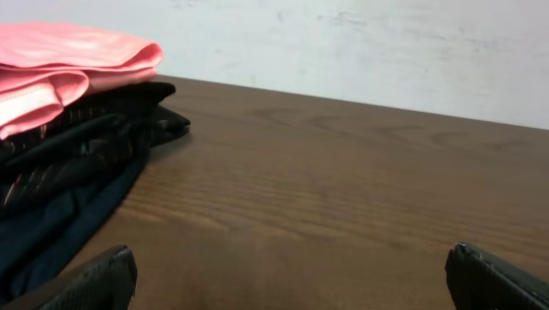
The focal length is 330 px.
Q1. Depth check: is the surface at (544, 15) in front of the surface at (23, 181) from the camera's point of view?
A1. No

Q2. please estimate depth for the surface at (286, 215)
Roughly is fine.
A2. ~345 mm

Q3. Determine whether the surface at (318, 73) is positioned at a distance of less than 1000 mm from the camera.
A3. Yes

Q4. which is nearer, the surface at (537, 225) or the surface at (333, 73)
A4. The surface at (537, 225)

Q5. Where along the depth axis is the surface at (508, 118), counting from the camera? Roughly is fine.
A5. ~603 mm

